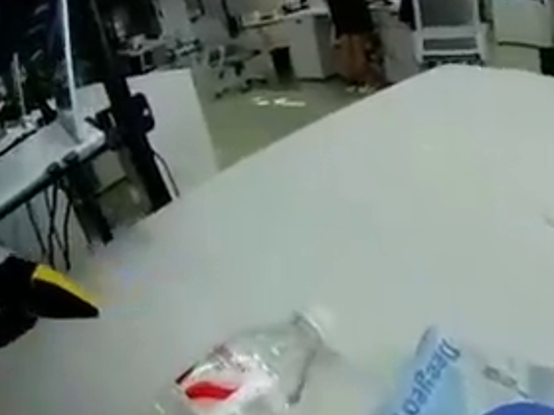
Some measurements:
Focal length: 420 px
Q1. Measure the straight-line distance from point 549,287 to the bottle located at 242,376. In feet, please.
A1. 0.8

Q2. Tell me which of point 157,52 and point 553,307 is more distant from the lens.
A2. point 157,52

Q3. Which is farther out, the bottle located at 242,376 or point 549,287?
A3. point 549,287

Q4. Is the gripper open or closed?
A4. Can't tell; only one finger is visible.

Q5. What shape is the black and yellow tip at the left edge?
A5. It tapers to a point, like a beak.

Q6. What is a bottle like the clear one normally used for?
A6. It is normally used for holding drinks.

